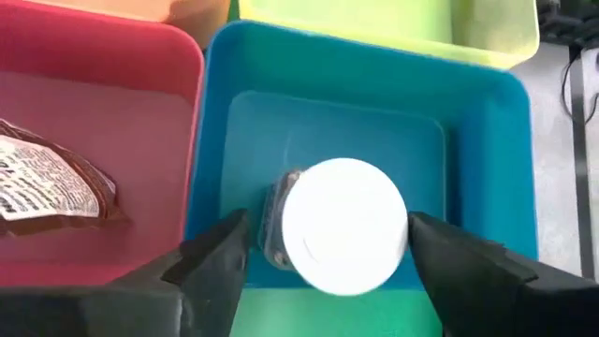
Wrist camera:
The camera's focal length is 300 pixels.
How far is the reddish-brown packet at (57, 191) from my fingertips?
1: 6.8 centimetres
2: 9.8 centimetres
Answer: 2
